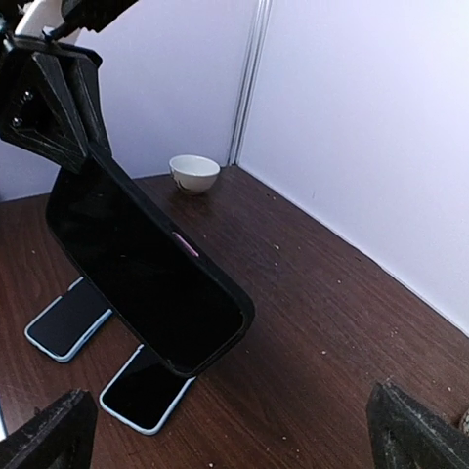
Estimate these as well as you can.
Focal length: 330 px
[request] How is the black phone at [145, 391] positioned relative to the gripper's fingertips? Answer with x, y, z in mm, where the camera axes are x right, y down, z forward.
[reply] (-94, 125, 245)
